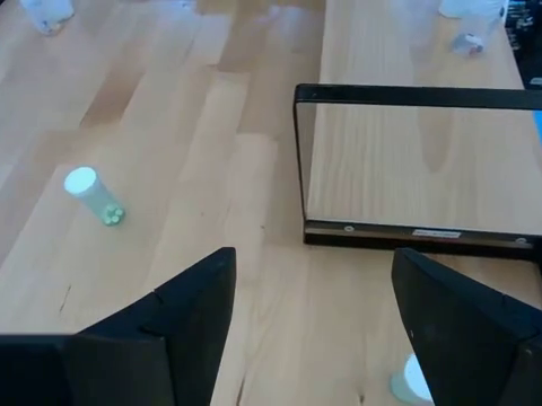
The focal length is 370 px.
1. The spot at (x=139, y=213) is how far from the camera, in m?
0.361
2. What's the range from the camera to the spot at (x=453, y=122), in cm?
33.2
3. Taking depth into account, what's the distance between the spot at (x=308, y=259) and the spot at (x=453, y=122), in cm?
18.4
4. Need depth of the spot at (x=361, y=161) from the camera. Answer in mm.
316
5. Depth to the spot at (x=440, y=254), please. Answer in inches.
12.3
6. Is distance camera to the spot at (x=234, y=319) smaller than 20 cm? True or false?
false
